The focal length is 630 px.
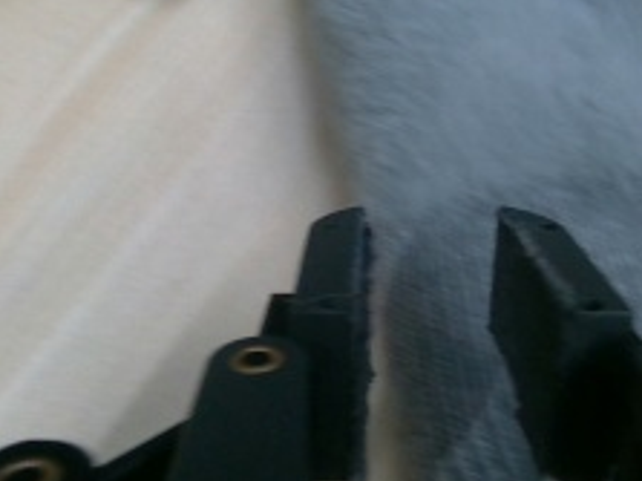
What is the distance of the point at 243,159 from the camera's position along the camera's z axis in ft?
0.54

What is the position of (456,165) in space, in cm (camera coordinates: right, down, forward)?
(3.2, -1.8, 14.6)

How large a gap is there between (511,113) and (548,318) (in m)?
0.09

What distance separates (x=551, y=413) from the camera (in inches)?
3.00

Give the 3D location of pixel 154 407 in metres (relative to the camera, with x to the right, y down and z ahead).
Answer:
(-0.036, 0.037, 0.141)

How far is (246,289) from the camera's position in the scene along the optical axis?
0.15 meters

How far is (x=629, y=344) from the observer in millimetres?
71

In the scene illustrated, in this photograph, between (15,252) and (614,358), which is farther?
(15,252)

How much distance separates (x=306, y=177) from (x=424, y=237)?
41 mm

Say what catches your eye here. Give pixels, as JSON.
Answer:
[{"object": "cuff", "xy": [487, 352]}]

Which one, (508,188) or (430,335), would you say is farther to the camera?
(508,188)

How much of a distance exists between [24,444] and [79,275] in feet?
0.30

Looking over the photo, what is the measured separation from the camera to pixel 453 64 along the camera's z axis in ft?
0.52

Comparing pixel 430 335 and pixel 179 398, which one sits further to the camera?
pixel 179 398

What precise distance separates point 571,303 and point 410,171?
0.08 meters

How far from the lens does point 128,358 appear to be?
14.5cm

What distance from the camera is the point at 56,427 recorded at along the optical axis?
13.9cm

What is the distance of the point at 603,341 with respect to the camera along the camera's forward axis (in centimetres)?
7.2
